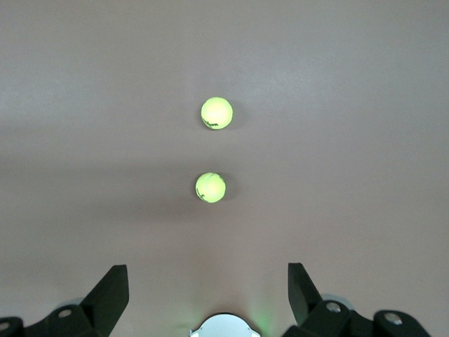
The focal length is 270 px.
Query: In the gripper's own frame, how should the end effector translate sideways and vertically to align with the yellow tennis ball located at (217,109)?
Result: Left by 0.1in, up by 5.4in.
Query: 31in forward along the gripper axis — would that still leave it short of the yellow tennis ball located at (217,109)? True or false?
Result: False.
